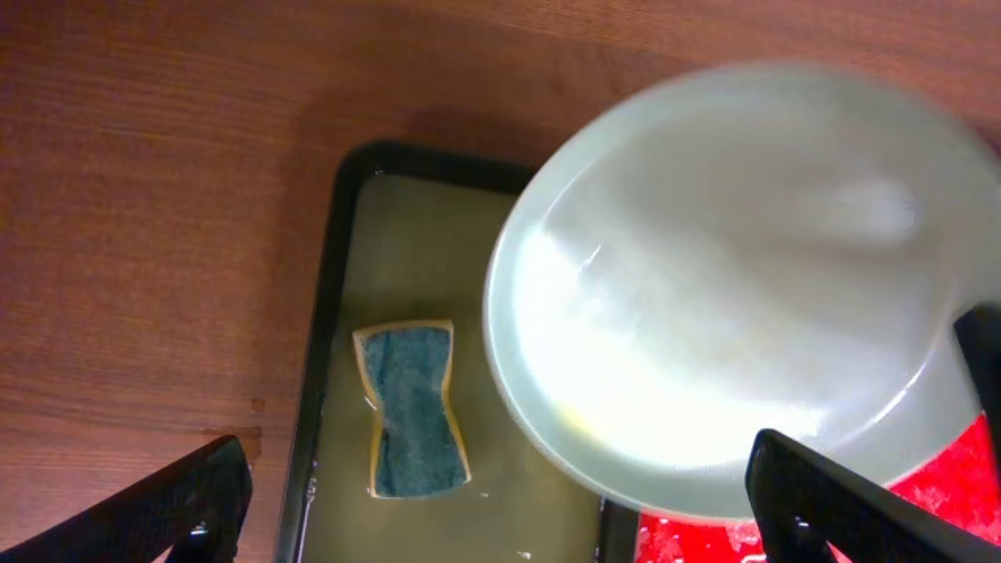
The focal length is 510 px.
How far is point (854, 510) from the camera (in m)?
0.068
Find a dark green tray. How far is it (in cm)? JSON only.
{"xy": [338, 282], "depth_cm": 28.8}
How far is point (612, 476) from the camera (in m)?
0.201
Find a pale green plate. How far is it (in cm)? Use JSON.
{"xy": [735, 282], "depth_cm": 20.1}
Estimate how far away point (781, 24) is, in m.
0.364
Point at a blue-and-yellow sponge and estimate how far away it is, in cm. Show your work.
Location: (410, 410)
Edges: (402, 323), (422, 497)
Size in pixels = sqrt((422 - 402)^2 + (497 - 323)^2) = 175 px
Physical size ≈ 9.4 cm
Depth = focal length * physical size / size in pixels = 510 * 9.4 / 175 = 27.4 cm
